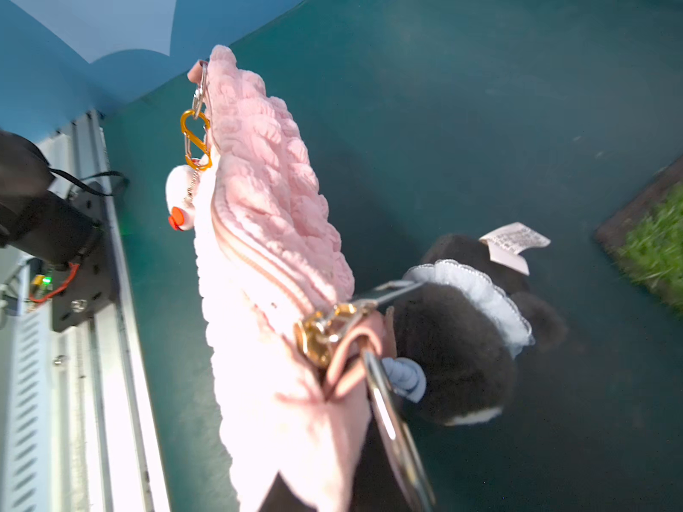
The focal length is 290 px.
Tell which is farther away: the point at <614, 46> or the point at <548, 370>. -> the point at <614, 46>
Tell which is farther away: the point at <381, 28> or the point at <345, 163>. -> the point at <381, 28>
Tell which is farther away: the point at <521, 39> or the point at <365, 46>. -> the point at <365, 46>
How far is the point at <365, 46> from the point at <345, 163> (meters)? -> 0.234 meters
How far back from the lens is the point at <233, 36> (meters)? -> 0.549 meters
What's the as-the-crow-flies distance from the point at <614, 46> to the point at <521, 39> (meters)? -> 0.094 meters
